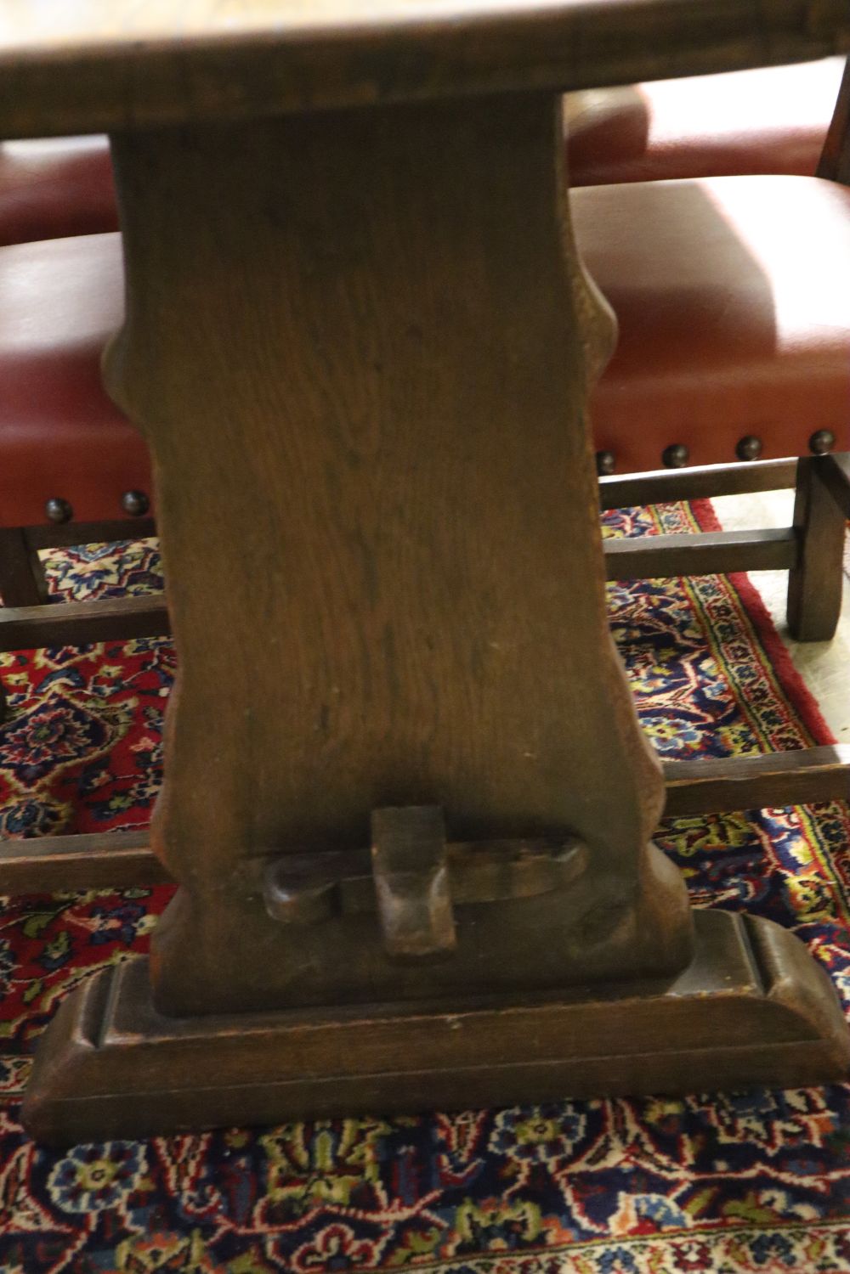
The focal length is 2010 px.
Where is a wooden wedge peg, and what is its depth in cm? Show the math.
Pixel: (412, 881)
Edge pixels: (405, 807), (421, 957)
Span in pixels = √((421 - 405)² + (957 - 807)²) = 151 px
True span ≈ 10.0 cm
Depth = focal length · true span / span in pixels = 2010 · 10.0 / 151 = 133.1 cm
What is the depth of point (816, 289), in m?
1.478
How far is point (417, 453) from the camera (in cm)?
126.8
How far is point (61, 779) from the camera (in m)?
1.912
